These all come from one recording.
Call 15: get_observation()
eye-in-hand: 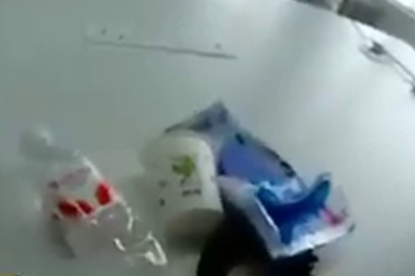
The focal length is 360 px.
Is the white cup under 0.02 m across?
No.
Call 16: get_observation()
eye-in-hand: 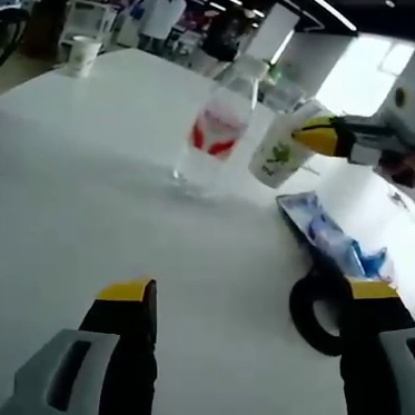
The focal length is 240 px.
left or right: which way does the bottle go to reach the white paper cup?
left
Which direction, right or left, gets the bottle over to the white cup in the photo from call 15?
right
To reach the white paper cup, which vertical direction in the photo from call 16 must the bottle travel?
up
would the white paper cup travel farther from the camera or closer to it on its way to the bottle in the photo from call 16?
closer
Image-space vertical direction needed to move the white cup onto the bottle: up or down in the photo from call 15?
down
